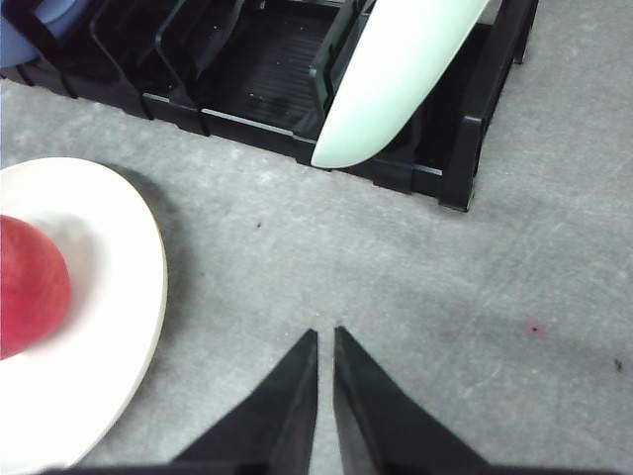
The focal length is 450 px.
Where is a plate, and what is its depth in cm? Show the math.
Location: (71, 385)
Opposite edges: (83, 160), (83, 455)
Span in pixels = 455 - 160 = 295 px
Physical span ≈ 17.4 cm
Distance from the camera = focal length × physical span / span in pixels = 450 × 17.4 / 295 = 26.5 cm
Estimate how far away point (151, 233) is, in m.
0.26
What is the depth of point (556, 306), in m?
0.22
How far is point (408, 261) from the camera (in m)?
0.24
